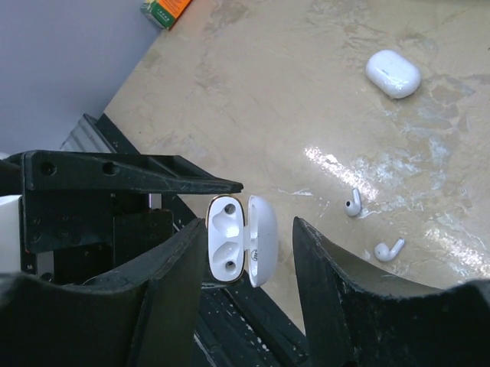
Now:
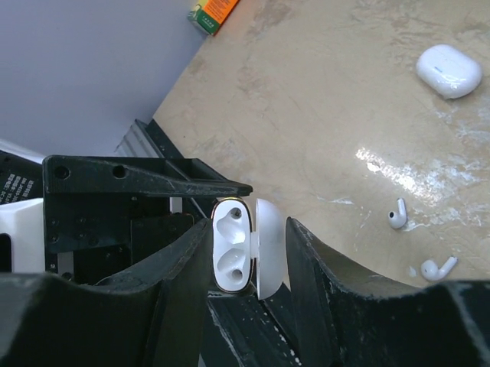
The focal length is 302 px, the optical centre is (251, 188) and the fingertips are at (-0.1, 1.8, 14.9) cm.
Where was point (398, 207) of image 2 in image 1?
[353, 197]
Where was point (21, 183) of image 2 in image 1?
out of view
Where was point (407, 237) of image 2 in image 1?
[362, 223]
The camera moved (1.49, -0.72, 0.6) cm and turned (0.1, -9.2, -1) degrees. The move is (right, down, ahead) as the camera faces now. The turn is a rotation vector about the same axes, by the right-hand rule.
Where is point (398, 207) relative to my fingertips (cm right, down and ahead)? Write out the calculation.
Match in image 1: (353, 197)
Lens distortion: small
Without the rotation = (353, 197) rotated by (-0.1, 9.2, 1) degrees = (410, 201)
Disparity in x = 410 − 398 = 12 px
Pixels from centre = 410 − 251 = 159 px
Depth = (focal length × move right − pixels from centre × move ahead) ÷ disparity = (302 × 1.49 − 159 × 0.6) ÷ 12 = (449.98 − 95.4) ÷ 12 = 354.58 ÷ 12 = 29.5 cm
Right of the camera ≈ 14.6 cm
Down from the camera ≈ 1.9 cm
Offset = (right, down, depth) − fingertips = (14.6, 1.9, 29.5) − (-0.1, 1.8, 14.9) = (14.7, 0.1, 14.6) cm
Is that point where the fingertips would close? no
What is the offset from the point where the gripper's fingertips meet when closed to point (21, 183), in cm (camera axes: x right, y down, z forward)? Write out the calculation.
Match in image 1: out of view, so can't triangulate
Depth by eye ≈ 22.9 cm
Right of the camera ≈ -17.6 cm
Down from the camera ≈ -0.3 cm
Offset = (right, down, depth) − fingertips = (-17.6, -0.3, 22.9) − (-0.1, 1.8, 14.9) = (-17.5, -2.1, 8.0) cm
Is that point where the fingertips would close? no
